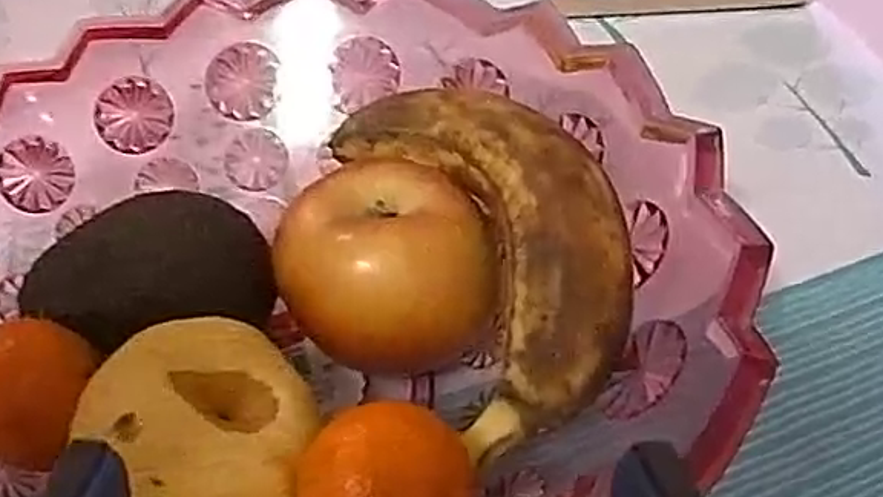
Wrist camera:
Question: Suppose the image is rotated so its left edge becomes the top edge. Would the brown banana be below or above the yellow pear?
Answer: below

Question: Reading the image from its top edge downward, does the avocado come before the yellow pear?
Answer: yes

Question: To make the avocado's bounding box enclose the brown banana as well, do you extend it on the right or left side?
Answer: right

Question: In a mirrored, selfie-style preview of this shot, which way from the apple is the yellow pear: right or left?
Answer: right

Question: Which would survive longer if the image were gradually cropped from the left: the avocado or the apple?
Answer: the apple

